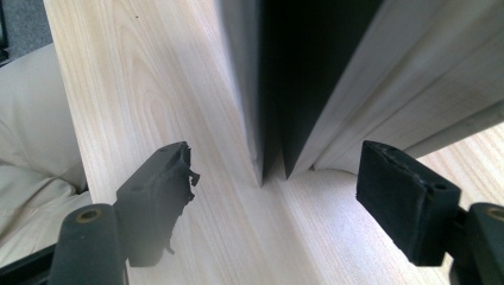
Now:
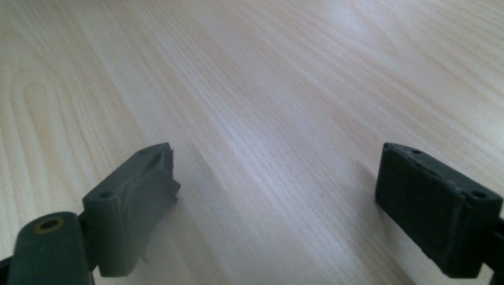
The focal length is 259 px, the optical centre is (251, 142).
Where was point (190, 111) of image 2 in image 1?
[243, 133]
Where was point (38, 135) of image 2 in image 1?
[161, 137]
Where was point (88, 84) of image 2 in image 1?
[185, 106]
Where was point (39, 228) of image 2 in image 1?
on the gripper
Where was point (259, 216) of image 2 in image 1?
[273, 202]
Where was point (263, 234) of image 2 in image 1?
[273, 211]
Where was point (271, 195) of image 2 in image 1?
[281, 192]
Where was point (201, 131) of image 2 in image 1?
[248, 148]
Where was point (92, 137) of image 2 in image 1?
[188, 142]
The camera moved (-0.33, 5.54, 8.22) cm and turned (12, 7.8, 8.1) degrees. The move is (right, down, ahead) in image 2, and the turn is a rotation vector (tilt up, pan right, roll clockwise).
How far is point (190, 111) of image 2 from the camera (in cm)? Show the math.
In image 1: (243, 133)
Lens distortion: small
With the camera's turn undone = (243, 133) rotated by (-12, -7.8, -8.1) degrees = (210, 192)
Shift in y = 192 - 111 = 81 px
Pixels from centre = 192 - 142 = 50 px
Depth = (focal length × move down - pixels from centre × move ahead) / shift = (259 × 5.54 - 50 × 8.22) / 81 = (1434.86 - 411) / 81 = 1023.86 / 81 = 12.6 cm
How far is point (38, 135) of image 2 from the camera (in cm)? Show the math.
In image 1: (161, 137)
Lens distortion: small
With the camera's turn undone = (161, 137) rotated by (-12, -7.8, -8.1) degrees = (121, 210)
Shift in x = 121 - 38 = 83 px
Pixels from centre = 121 - 251 = -130 px
Depth = (focal length × move right - pixels from centre × move ahead) / shift = (259 × (-0.33) - (-130) × 8.22) / 83 = (-85.47 - (-1068.6)) / 83 = 983.13 / 83 = 11.8 cm
